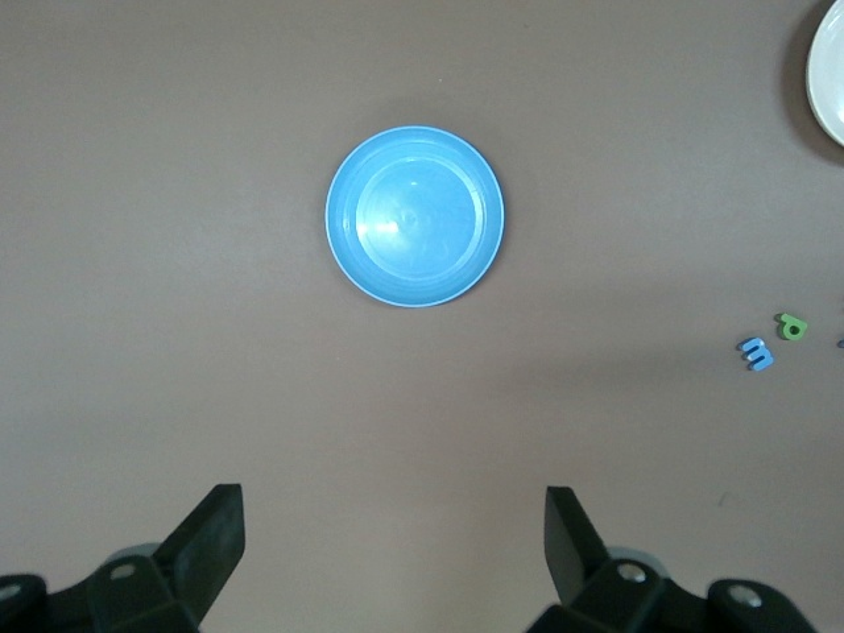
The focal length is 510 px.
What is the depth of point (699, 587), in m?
0.631
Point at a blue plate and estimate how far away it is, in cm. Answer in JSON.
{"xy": [414, 207], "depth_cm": 59.0}
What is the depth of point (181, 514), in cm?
65.0
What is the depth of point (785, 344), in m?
0.594
